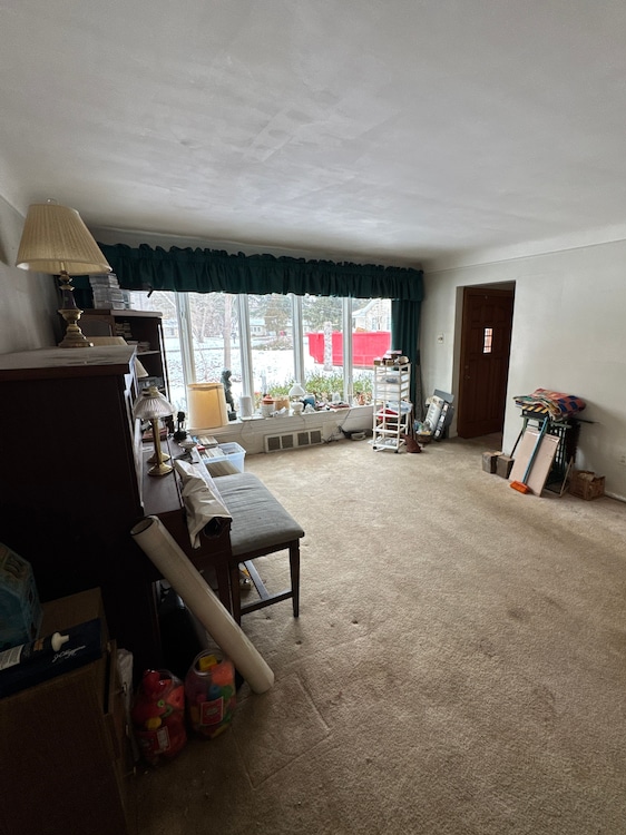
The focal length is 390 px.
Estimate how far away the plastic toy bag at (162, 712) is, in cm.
133.4
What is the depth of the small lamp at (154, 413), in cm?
162.4
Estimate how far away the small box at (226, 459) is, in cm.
284.0
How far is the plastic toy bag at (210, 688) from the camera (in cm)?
141.6
